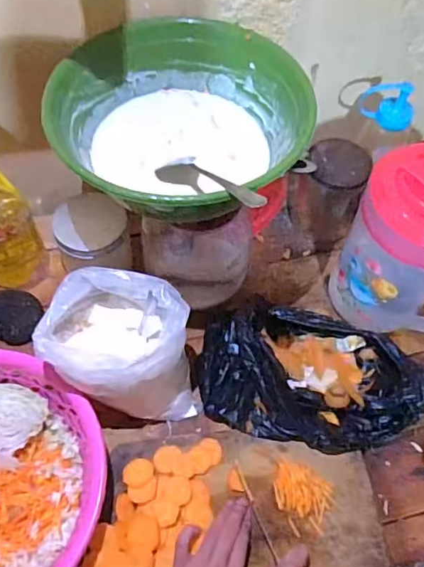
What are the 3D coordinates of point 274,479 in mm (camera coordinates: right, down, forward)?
(67, 211, 565)

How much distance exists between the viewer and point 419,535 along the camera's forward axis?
559 millimetres

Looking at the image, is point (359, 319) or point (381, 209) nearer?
point (381, 209)

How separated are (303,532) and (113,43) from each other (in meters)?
0.54

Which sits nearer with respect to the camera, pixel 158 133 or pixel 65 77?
pixel 65 77

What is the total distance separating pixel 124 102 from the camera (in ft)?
1.87

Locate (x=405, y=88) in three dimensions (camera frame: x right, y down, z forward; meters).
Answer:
(0.236, -0.237, 0.629)

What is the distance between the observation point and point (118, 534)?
0.52m

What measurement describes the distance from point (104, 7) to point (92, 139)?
0.15 meters

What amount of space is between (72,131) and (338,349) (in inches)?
15.68

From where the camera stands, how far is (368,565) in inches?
20.67

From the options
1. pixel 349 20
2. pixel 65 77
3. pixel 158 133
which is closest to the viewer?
pixel 65 77

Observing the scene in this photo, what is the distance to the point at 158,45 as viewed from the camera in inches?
21.90

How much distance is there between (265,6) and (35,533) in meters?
0.61

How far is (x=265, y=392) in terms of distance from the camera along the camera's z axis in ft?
1.96

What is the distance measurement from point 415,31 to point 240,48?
0.28 m

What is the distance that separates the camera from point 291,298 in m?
0.69

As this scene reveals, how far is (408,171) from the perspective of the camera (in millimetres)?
514

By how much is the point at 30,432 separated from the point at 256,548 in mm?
262

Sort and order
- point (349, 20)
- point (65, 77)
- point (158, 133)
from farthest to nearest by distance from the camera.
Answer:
point (349, 20), point (158, 133), point (65, 77)

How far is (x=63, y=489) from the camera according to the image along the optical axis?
0.55 metres

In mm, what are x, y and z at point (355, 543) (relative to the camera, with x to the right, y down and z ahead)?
(146, 264, 535)
